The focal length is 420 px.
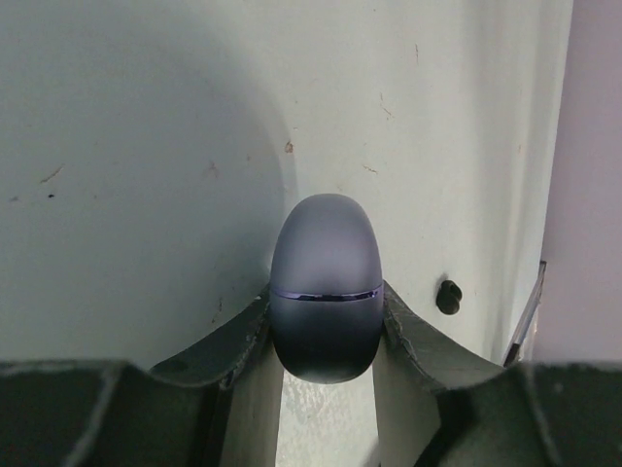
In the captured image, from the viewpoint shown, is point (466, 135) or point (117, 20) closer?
point (117, 20)

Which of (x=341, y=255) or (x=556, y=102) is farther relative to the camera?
(x=556, y=102)

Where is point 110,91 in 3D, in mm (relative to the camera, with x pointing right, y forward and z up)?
(-44, 94, 31)

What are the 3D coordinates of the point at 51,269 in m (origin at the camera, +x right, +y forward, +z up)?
(-0.055, 0.092, -0.008)

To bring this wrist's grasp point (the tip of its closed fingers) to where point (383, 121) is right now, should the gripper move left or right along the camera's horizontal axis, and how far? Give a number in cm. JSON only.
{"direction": "right", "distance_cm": 2.6}

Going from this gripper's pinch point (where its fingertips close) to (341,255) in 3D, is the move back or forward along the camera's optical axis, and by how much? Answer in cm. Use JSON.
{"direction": "back", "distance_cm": 4.2}

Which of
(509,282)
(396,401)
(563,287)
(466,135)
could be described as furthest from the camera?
(563,287)

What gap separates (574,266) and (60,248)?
84.7 centimetres

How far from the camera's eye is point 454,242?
0.31 m

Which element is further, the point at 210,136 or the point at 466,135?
the point at 466,135

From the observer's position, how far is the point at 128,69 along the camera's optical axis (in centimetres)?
9.6

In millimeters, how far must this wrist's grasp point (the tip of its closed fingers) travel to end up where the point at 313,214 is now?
46

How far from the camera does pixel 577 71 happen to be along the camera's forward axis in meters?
0.59

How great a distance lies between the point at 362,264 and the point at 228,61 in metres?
0.07

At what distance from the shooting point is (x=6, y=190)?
0.08 meters

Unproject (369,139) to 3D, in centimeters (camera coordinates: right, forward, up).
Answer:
(2.6, 18.3, 4.1)

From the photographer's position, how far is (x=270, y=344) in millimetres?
90

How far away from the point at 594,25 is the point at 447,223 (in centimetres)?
49.4

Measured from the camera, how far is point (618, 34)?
1.792ft

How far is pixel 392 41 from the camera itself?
184 millimetres

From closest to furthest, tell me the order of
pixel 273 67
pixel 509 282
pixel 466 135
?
pixel 273 67, pixel 466 135, pixel 509 282

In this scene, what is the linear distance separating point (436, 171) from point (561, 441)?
238 millimetres

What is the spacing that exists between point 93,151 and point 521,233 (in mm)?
541

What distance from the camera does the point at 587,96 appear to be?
60.2 cm

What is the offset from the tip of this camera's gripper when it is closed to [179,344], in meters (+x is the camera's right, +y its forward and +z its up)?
(-0.045, -0.027, -0.013)

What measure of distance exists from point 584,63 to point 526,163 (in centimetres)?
25.1

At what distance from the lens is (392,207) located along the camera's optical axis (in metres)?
0.21
